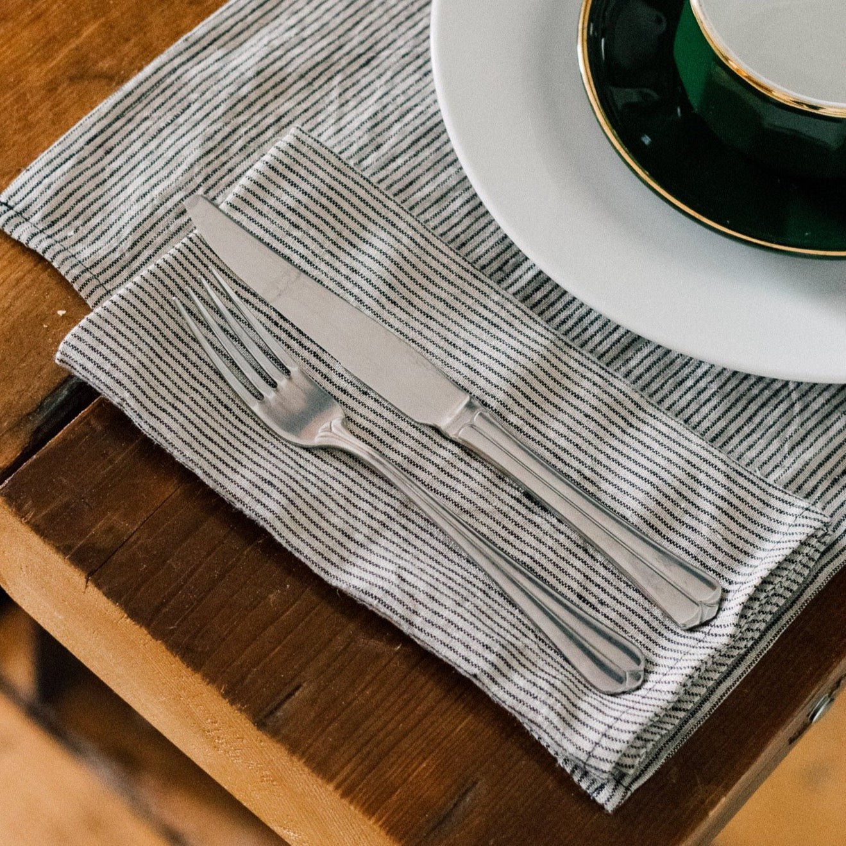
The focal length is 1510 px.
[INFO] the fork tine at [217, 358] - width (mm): 3
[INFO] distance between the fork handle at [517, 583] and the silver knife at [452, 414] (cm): 6
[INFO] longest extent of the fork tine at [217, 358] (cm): 4
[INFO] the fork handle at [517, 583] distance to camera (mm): 471
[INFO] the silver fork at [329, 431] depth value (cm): 49
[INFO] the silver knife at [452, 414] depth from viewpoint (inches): 19
